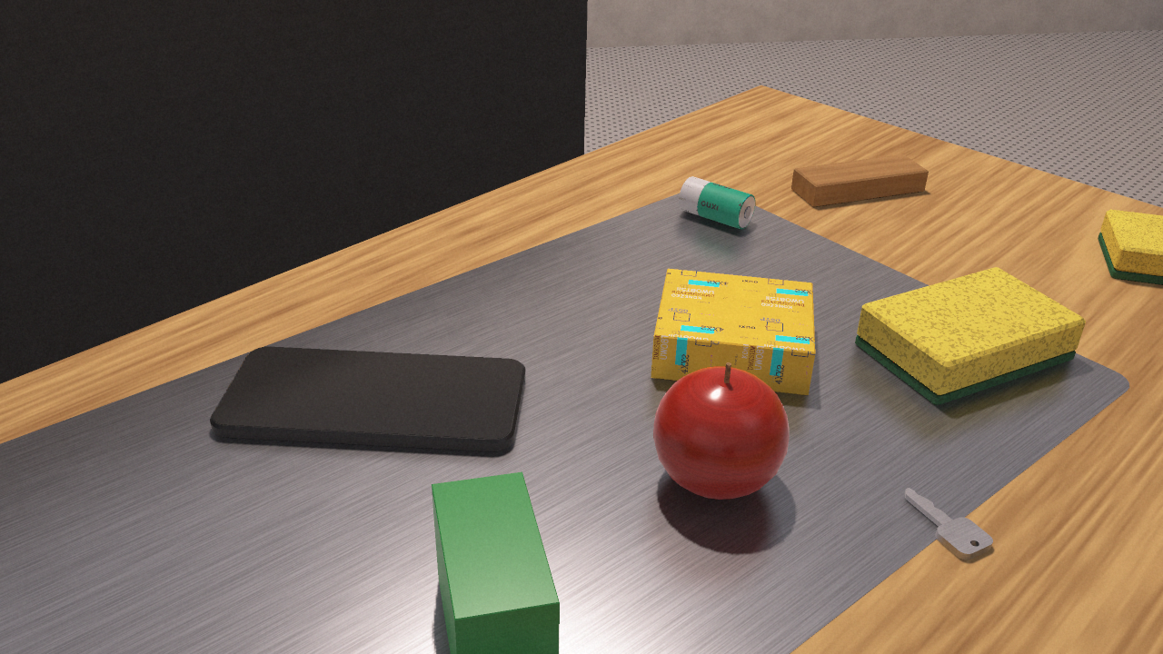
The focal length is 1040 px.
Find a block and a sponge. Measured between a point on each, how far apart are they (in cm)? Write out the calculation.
Block: at (493, 569), depth ≈ 39.0 cm
Sponge: at (968, 334), depth ≈ 58.6 cm
Gap across the image ≈ 26.5 cm
Depth gap = 58.6 - 39.0 = 19.6 cm
Distance = √(gap across the image² + depth gap²) = √(26.5² + 19.6²) = 33.0 cm
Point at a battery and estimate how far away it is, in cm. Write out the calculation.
Position in the image: (717, 203)
Edge pixels: (680, 190), (753, 214)
Size in pixels = √((753 - 680)² + (214 - 190)²) = 77 px
Real size ≈ 5.6 cm
Depth = focal length × real size / size in pixels = 1040 × 5.6 / 77 = 75.6 cm
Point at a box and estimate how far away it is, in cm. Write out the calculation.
Position in the image: (736, 328)
Edge pixels: (657, 322), (814, 339)
Size in pixels = √((814 - 657)² + (339 - 322)²) = 158 px
Real size ≈ 8.8 cm
Depth = focal length × real size / size in pixels = 1040 × 8.8 / 158 = 57.9 cm
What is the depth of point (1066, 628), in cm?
44.4
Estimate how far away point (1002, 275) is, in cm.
64.4
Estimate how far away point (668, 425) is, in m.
0.486
